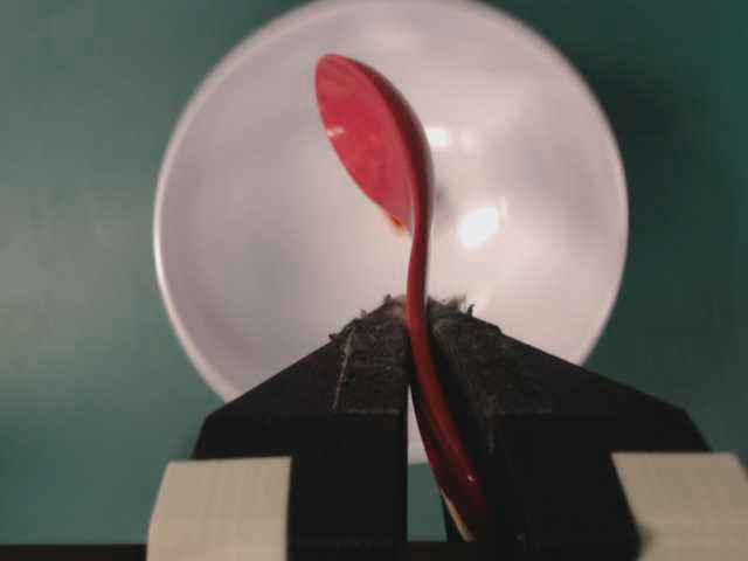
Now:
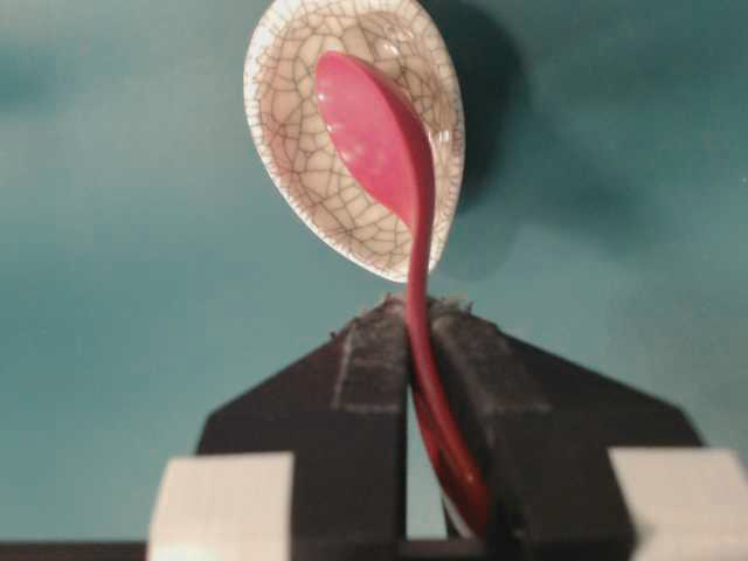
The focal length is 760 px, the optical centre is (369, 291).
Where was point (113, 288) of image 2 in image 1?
out of view
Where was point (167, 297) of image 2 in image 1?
out of view
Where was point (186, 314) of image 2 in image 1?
out of view
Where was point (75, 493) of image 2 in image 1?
out of view
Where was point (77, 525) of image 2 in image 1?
out of view
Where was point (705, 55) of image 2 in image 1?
out of view
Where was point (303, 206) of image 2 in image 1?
out of view
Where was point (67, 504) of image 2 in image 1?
out of view
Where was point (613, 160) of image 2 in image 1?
out of view
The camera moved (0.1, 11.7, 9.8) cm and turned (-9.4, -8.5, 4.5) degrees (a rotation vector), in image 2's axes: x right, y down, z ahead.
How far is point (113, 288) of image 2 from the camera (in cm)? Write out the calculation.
Same point in image 1: out of view, so can't triangulate
Estimated depth ≈ 28.5 cm
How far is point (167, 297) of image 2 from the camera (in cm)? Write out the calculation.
Same point in image 1: out of view, so can't triangulate
Estimated depth ≈ 27.7 cm
